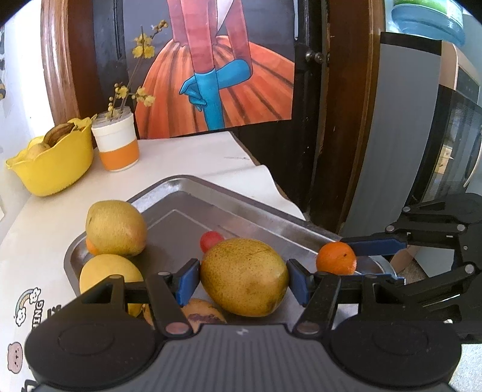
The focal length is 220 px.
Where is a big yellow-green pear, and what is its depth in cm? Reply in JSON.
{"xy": [243, 276], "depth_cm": 12.8}
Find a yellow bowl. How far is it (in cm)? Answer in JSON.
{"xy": [53, 163], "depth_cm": 26.5}
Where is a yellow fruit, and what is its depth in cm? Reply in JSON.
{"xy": [111, 266], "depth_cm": 14.1}
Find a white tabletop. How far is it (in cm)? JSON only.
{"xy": [187, 154], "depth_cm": 40.2}
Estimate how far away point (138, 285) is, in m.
0.097
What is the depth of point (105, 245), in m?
0.159
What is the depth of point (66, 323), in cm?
4.7
